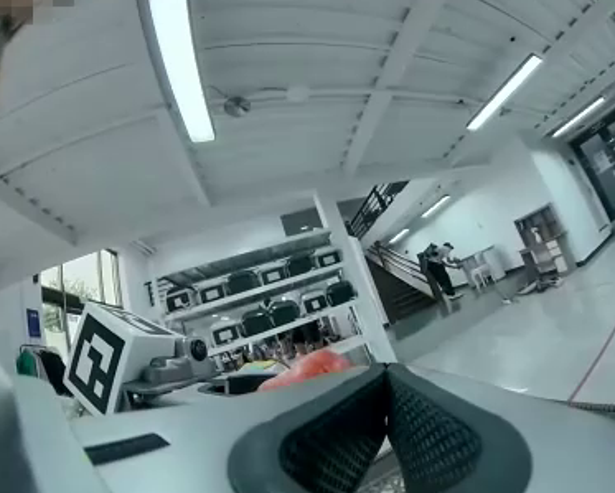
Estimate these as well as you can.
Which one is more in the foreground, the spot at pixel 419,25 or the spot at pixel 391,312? spot at pixel 419,25
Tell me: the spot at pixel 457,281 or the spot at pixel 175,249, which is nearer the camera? spot at pixel 457,281
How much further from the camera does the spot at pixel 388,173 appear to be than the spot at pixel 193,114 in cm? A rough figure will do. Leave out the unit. 207
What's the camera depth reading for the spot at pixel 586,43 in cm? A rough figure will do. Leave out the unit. 137
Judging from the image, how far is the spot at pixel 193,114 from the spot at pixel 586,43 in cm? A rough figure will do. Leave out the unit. 481
